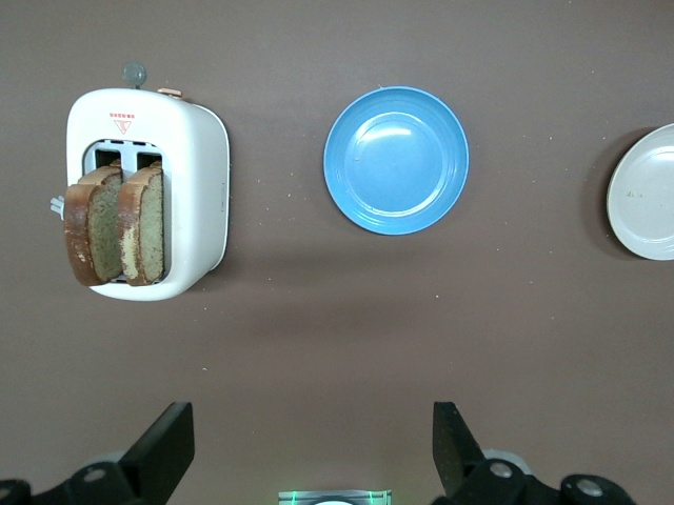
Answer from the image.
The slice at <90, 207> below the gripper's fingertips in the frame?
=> no
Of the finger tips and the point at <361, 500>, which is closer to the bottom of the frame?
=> the point at <361, 500>
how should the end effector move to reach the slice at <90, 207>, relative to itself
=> left by 8.3 inches, up by 3.5 inches, forward by 7.9 inches
